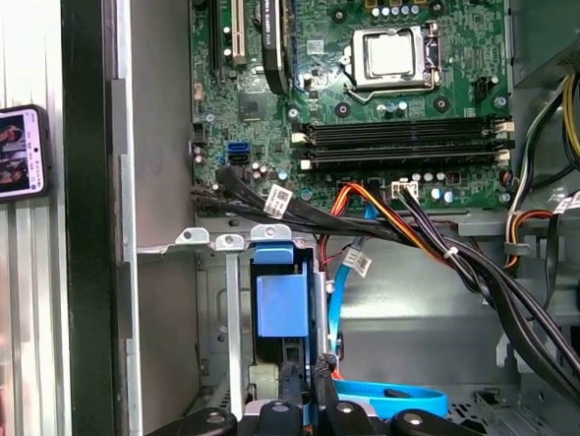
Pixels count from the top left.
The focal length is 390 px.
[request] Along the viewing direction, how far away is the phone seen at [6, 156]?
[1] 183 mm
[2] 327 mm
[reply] 2
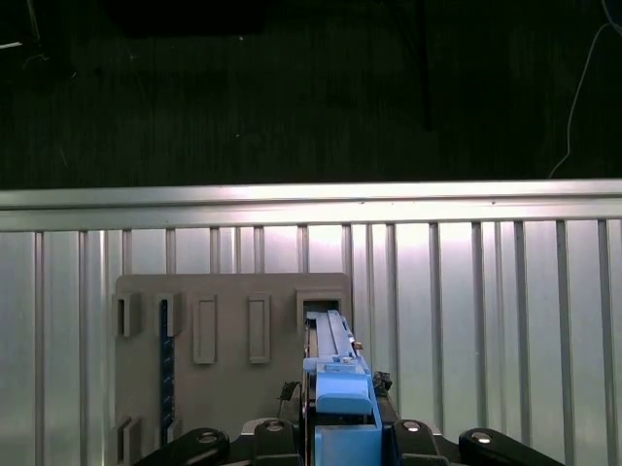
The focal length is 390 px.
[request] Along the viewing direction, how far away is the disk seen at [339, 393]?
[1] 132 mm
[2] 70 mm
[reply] 1
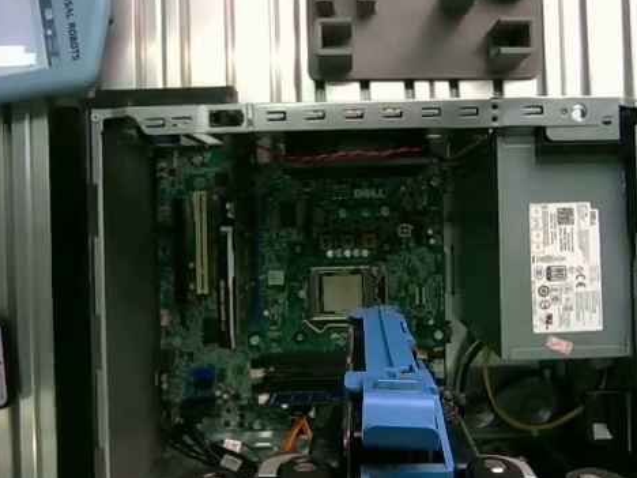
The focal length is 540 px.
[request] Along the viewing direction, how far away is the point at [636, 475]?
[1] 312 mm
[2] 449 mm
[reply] 1
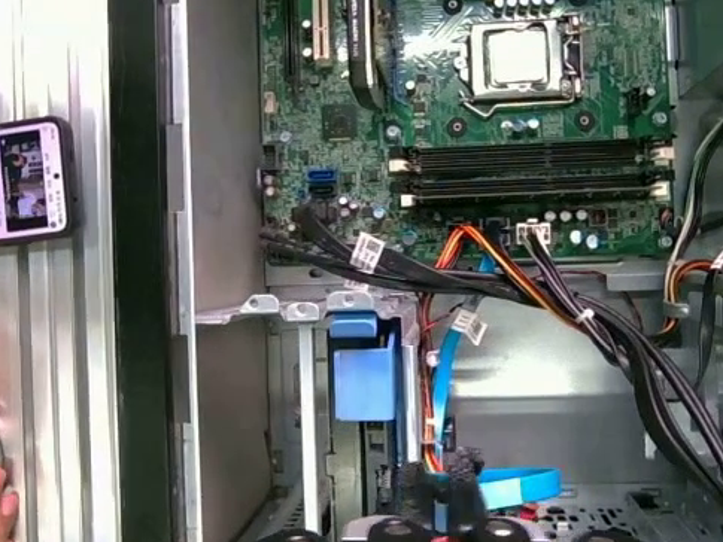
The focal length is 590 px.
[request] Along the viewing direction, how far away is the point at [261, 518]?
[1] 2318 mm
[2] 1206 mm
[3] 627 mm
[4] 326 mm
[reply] 4
